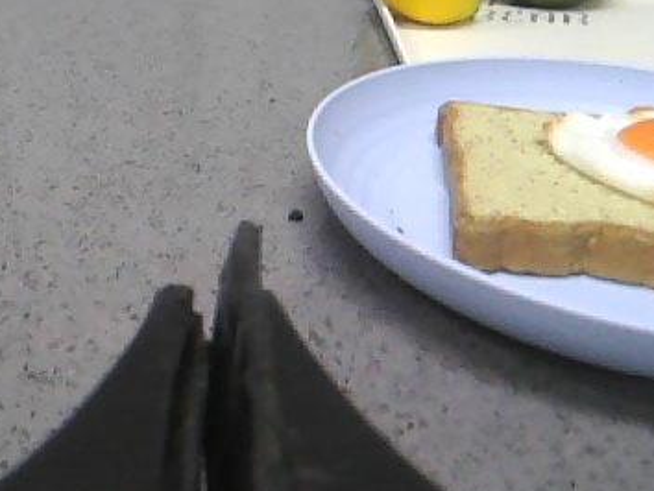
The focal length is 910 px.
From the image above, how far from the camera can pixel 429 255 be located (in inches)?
10.25

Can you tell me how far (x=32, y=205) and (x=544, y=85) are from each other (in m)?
0.24

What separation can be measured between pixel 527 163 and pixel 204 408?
250 millimetres

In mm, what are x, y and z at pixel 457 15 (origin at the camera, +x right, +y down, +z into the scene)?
(80, -142, 564)

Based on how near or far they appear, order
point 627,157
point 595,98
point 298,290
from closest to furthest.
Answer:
point 298,290, point 627,157, point 595,98

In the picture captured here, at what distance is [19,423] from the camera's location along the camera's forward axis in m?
0.23

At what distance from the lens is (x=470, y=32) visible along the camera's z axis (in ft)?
1.86

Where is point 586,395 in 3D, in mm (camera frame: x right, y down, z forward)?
(69, 40, 264)

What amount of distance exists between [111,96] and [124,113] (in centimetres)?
2.3

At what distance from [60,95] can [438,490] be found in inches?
15.52

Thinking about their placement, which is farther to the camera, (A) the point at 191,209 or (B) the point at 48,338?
(A) the point at 191,209

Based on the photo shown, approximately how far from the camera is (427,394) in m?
0.26

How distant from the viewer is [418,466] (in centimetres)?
23.2

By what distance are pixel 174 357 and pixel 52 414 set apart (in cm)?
15.2

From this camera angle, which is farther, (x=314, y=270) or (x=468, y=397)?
(x=314, y=270)

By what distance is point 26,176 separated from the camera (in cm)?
35.1

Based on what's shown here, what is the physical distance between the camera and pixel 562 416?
0.26 m

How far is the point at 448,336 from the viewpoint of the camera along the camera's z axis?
0.926 ft

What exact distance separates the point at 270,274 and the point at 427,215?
2.73 inches

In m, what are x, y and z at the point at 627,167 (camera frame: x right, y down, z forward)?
(0.101, -0.027, 0.323)

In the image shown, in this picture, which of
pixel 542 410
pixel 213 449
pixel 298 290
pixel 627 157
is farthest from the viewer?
pixel 627 157

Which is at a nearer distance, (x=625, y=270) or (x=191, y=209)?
(x=625, y=270)

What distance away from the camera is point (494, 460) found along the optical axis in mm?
238
